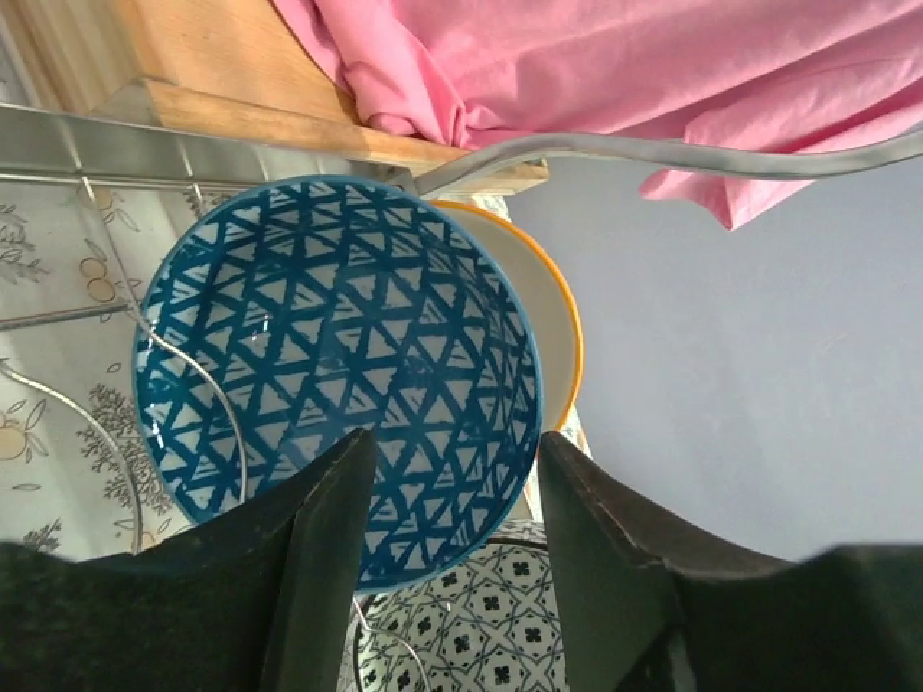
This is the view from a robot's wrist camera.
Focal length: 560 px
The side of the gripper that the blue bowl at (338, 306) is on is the left.
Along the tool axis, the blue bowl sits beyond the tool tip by 1.5 inches.
